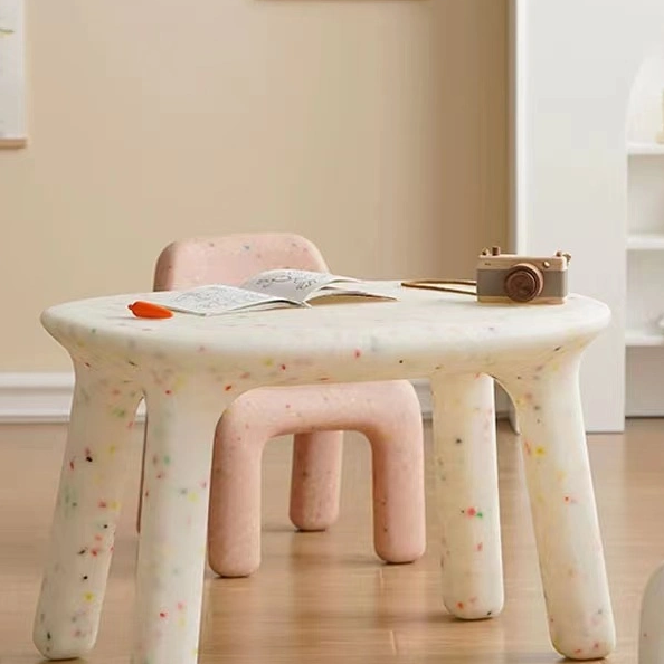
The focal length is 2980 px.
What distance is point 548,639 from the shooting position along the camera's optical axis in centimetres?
390

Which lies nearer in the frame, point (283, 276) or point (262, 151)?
point (283, 276)

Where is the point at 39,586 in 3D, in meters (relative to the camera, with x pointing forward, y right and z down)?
(4.48, -0.44, 0.38)

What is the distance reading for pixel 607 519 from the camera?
5120 mm

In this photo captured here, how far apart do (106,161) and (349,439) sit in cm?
95

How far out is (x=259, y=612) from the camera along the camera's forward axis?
4163 millimetres

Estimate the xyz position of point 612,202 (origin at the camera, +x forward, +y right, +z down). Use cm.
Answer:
(664, 62, -29)

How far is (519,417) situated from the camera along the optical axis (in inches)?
145

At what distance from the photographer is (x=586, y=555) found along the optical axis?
3.67m

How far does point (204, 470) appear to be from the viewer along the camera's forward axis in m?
3.38

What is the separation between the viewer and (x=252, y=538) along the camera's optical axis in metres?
4.49

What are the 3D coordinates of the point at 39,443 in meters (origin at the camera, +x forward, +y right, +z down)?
(6.54, -0.64, 0.24)

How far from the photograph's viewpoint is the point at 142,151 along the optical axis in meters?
7.04

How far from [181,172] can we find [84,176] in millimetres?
230

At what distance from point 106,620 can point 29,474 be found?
73.5 inches

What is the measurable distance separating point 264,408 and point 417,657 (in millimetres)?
752

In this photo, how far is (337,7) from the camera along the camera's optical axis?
274 inches

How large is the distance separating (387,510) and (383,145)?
2.55m

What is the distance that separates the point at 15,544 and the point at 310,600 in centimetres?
79

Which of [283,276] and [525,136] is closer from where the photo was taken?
[283,276]

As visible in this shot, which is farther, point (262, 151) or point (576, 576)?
point (262, 151)
